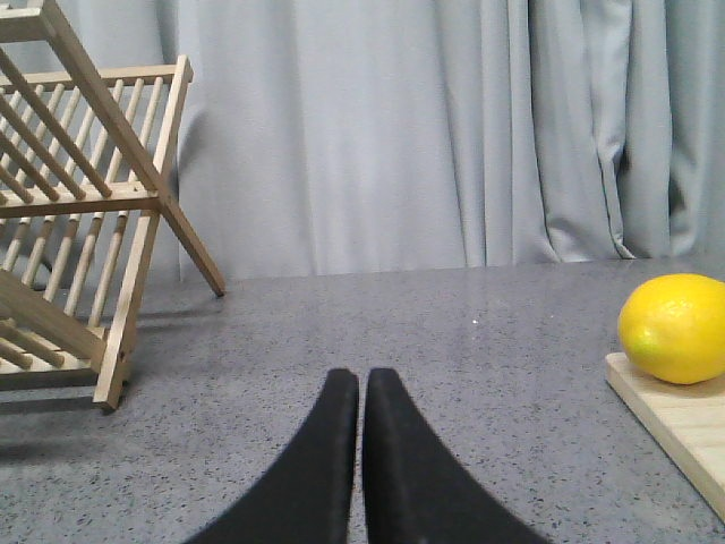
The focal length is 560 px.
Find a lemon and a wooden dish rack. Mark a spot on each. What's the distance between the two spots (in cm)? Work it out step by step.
Lemon: pixel (671, 328), depth ≈ 32.2 cm
Wooden dish rack: pixel (88, 135), depth ≈ 60.7 cm
Difference across the image ≈ 50.0 cm
Depth difference = 60.7 − 32.2 = 28.5 cm
Distance = √(difference across the image² + depth difference²) = √(50.0² + 28.5²) = 57.6 cm
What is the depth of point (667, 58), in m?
0.648
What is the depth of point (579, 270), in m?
0.671
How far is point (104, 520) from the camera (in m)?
0.288
